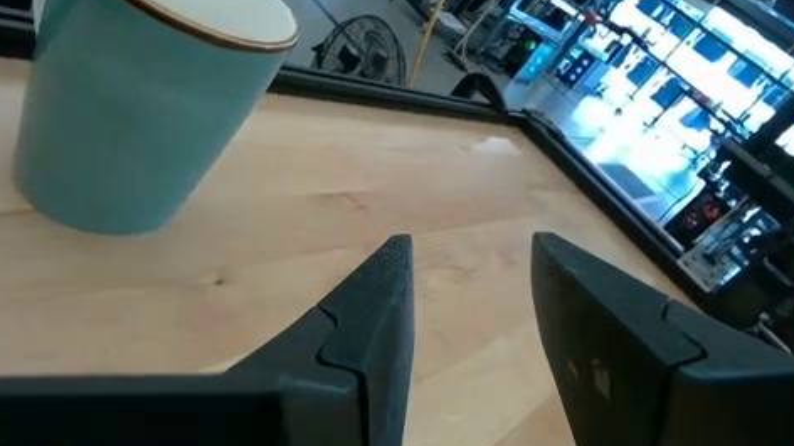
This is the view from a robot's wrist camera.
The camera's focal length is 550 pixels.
the light blue cup at (145, 100) offset above or below gripper aim (wrist camera):
up by 4 mm
estimated depth of the light blue cup at (145, 100):
212 mm
sideways alignment to the light blue cup at (145, 100):
left by 117 mm
